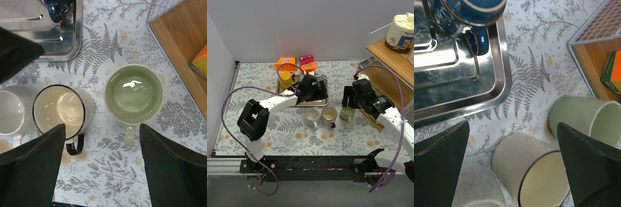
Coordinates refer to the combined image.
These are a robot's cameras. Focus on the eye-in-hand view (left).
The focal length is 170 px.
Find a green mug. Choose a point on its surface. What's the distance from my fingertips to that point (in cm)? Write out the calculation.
Where the fingertips would meet: pixel (102, 127), depth ≈ 14.9 cm
Green mug: pixel (134, 92), depth ≈ 32.1 cm
Forward = object depth - fingertip depth = 32.1 - 14.9 = 17.2 cm
Right of the fingertips ≈ 6.0 cm
Down from the fingertips ≈ -4.3 cm
Distance = sqrt(forward^2 + right^2 + down^2) = sqrt(17.2^2 + 6.0^2 + (-4.3)^2) = 18.7 cm
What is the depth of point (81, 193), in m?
0.365
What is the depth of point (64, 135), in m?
0.144
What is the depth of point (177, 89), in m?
0.314
